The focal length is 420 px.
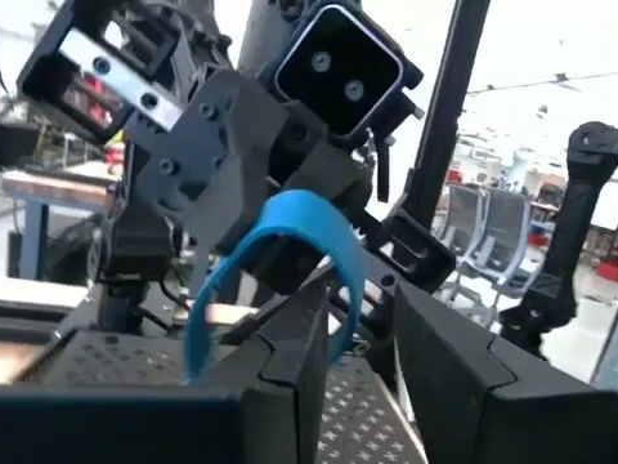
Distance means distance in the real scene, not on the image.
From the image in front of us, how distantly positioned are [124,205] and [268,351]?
1.520ft

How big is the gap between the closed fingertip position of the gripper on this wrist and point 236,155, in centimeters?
7.0

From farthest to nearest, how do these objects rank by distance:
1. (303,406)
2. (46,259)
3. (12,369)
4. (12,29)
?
(12,29) > (46,259) > (12,369) > (303,406)

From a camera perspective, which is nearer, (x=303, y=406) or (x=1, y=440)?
(x=1, y=440)

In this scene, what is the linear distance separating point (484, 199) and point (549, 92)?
1.23 m

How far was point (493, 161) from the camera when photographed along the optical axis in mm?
3744

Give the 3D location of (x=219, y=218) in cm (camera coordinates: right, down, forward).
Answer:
(-2.6, -0.4, 12.3)

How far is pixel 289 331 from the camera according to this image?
77 millimetres

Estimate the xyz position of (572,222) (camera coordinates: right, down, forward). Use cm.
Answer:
(41.9, -1.5, 64.4)

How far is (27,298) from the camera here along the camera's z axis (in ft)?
1.92

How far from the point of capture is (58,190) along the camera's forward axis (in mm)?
1442

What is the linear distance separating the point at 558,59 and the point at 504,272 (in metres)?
1.91

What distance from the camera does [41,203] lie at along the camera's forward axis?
1468mm

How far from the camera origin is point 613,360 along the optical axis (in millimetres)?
1906

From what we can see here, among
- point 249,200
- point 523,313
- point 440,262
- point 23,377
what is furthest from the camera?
point 523,313

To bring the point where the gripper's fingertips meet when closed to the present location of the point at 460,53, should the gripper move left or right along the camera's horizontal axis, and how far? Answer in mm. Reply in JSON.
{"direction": "right", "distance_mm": 175}

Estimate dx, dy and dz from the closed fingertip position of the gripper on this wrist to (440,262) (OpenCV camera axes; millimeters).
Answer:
(50, -5, 91)

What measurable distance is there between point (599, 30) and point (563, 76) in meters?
0.40

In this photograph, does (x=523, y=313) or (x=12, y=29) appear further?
(x=12, y=29)

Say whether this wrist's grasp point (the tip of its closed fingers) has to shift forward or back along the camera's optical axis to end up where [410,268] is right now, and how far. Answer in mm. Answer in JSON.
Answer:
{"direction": "forward", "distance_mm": 98}

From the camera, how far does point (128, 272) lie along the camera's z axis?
19.91 inches

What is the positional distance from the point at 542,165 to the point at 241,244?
4.17 meters

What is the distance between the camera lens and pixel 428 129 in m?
0.53

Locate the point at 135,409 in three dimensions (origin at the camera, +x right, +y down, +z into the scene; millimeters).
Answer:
(-15, 15, 35)

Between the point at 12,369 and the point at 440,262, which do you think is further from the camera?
the point at 12,369

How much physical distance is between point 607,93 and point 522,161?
0.82 meters

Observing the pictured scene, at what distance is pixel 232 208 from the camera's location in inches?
4.75
